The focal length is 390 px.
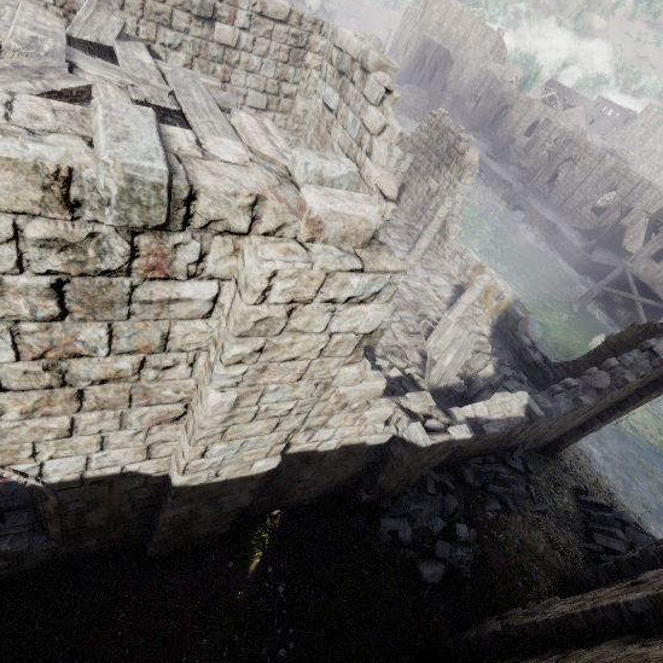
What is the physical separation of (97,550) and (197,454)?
155 inches

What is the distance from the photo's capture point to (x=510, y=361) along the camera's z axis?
50.4 feet

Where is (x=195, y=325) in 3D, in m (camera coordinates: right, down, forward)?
(-1.12, -0.05, 3.13)

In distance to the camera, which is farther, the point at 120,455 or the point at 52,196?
the point at 120,455

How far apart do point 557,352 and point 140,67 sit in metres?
26.3

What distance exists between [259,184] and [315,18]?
1060 cm

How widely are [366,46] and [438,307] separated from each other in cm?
1008

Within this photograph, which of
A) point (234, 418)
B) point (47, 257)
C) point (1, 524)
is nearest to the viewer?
point (47, 257)

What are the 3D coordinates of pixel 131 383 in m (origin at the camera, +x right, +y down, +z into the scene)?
(-1.79, 0.47, 3.40)

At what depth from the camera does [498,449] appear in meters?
11.8

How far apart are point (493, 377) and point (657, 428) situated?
17.3 metres

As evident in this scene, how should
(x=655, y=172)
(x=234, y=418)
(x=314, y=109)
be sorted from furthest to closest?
(x=655, y=172), (x=314, y=109), (x=234, y=418)

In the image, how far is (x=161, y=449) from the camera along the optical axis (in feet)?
14.8

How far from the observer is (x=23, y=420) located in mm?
3290

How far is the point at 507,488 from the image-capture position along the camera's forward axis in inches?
453

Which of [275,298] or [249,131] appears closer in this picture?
[275,298]

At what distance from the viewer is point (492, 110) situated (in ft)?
201

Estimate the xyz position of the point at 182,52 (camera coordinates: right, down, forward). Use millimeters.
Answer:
(-3695, -6912, 9681)

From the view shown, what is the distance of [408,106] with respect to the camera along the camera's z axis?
60672mm

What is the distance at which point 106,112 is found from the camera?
230 centimetres

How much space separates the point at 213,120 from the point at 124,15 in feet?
18.6

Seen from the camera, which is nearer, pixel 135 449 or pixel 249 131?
pixel 135 449

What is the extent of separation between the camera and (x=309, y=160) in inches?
119
